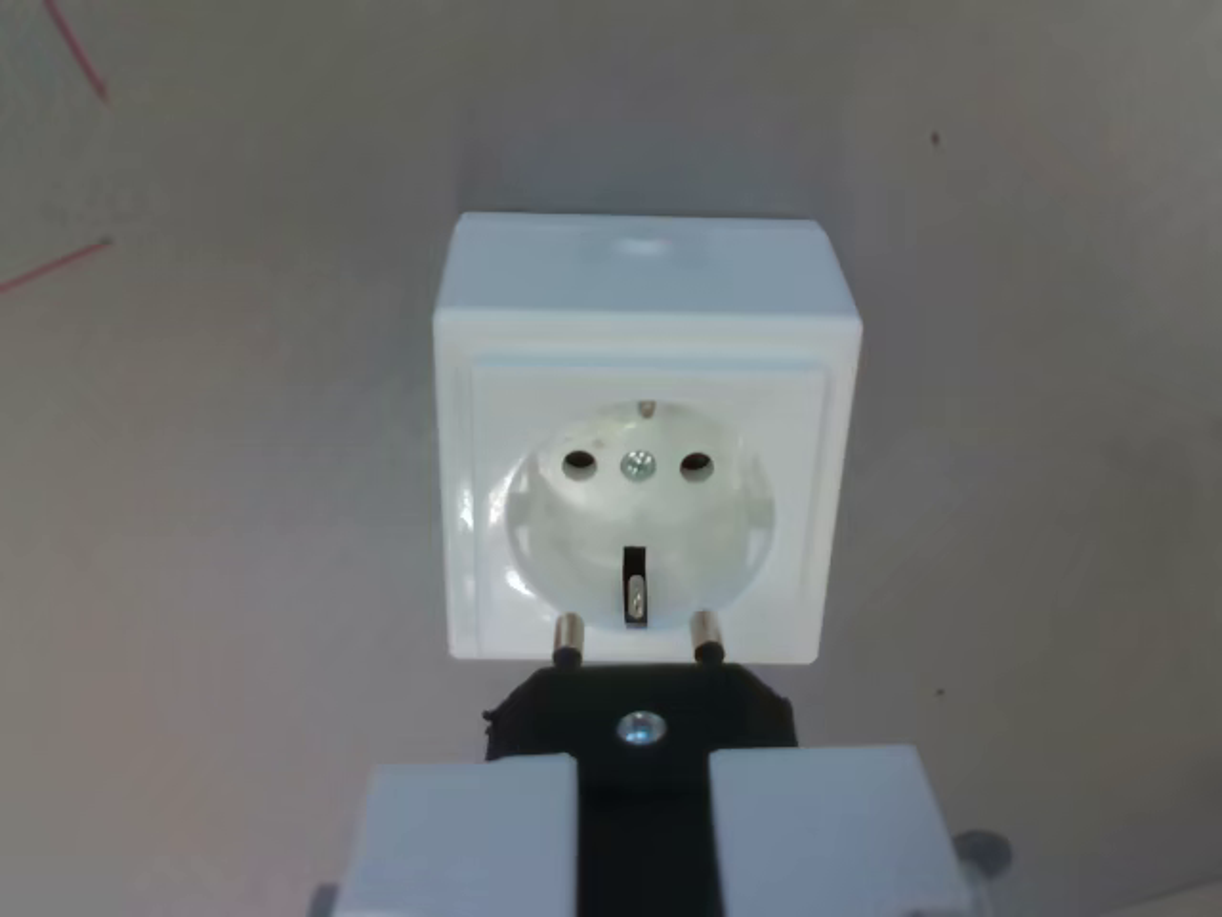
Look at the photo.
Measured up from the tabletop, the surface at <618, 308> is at 5 centimeters.
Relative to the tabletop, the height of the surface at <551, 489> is 4 centimeters.
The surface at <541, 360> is 5 centimeters above the tabletop.
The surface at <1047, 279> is 0 centimeters above the tabletop.
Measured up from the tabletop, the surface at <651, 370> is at 5 centimeters.
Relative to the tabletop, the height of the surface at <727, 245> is 2 centimeters.
